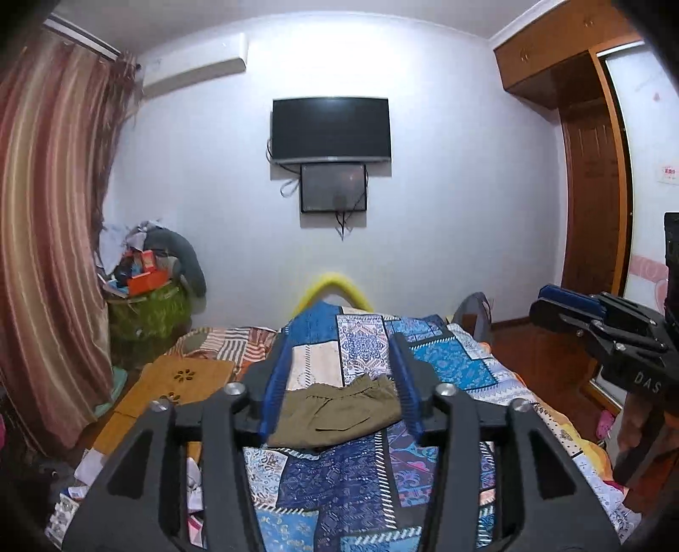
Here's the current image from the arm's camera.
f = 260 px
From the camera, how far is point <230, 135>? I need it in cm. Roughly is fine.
142 cm.
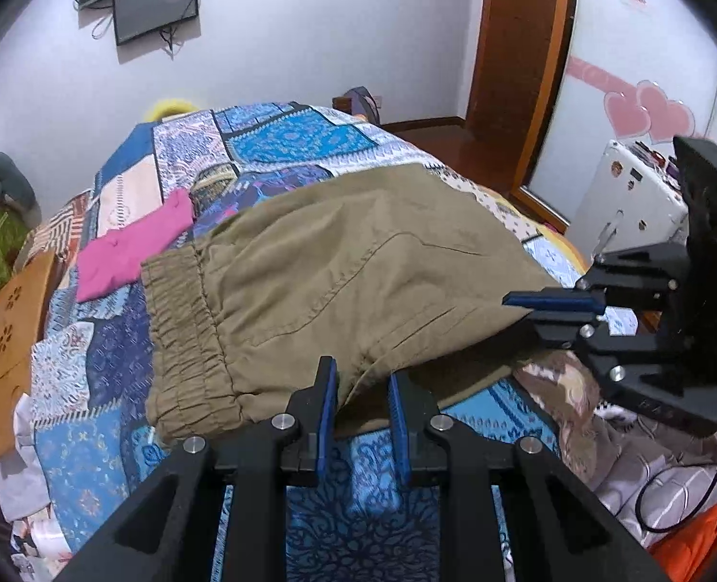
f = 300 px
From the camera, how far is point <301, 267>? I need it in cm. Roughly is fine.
18 cm.
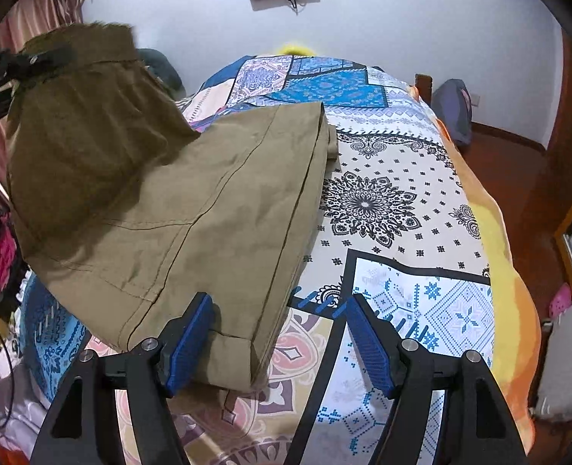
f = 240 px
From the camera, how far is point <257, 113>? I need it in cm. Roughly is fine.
27 cm.
